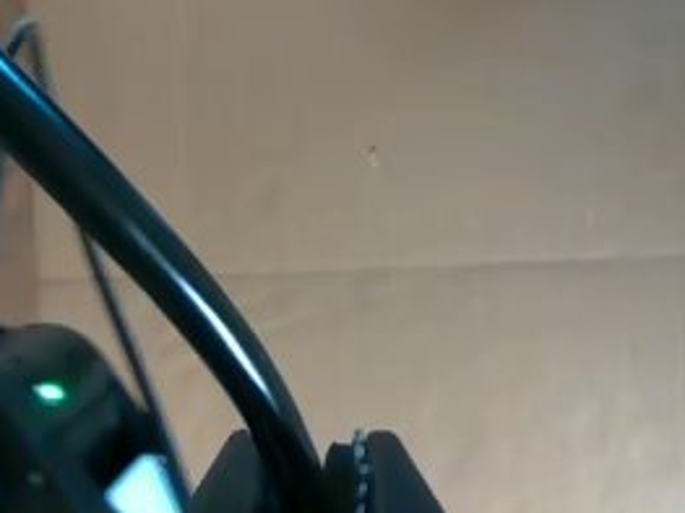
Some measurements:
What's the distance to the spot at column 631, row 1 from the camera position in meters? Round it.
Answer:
0.81 m
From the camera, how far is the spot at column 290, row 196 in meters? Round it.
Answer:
0.87 m
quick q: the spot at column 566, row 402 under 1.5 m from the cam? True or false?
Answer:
true
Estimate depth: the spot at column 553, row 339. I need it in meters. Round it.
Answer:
0.86 m
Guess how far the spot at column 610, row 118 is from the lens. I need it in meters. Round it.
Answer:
0.83 m
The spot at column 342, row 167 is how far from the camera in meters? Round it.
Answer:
0.86 m
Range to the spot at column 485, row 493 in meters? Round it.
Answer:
0.88 m
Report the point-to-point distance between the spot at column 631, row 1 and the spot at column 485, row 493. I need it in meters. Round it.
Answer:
0.51 m
